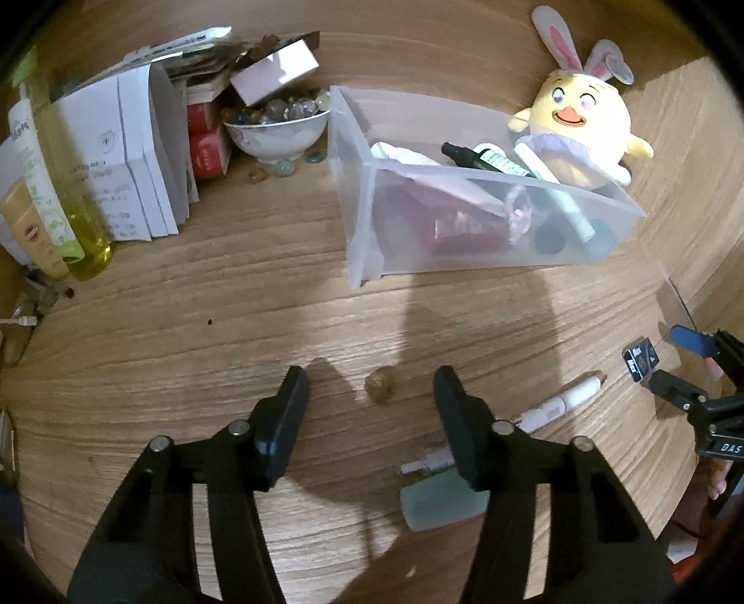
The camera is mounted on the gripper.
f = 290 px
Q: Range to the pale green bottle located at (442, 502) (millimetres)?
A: 88 mm.
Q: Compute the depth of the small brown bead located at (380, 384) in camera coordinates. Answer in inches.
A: 5.2 in.
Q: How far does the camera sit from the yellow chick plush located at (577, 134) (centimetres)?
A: 23.5 cm.
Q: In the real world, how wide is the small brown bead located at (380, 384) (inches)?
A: 0.6 in.
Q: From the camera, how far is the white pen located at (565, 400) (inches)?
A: 4.7 in.
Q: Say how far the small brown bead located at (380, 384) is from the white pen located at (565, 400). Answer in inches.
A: 4.0 in.
